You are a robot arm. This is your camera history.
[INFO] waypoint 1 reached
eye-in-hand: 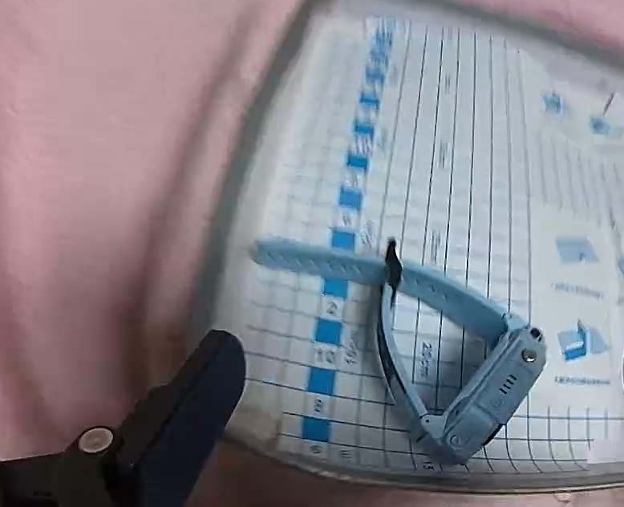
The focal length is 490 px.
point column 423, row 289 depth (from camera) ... 18.1 centimeters
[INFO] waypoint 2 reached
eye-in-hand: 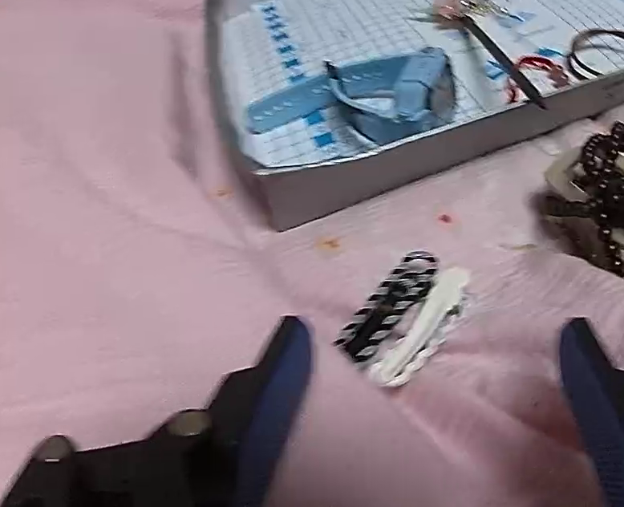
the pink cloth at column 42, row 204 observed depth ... 18.5 centimeters
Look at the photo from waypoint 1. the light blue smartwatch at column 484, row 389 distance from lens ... 14.2 centimeters
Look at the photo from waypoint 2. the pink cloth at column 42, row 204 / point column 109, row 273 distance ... 5.6 centimeters
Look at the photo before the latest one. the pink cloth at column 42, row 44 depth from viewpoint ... 18.0 centimeters
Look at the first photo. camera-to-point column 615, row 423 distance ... 17.5 centimeters
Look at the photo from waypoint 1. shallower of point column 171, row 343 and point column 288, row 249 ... point column 171, row 343
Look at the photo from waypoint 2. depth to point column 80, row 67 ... 30.1 centimeters
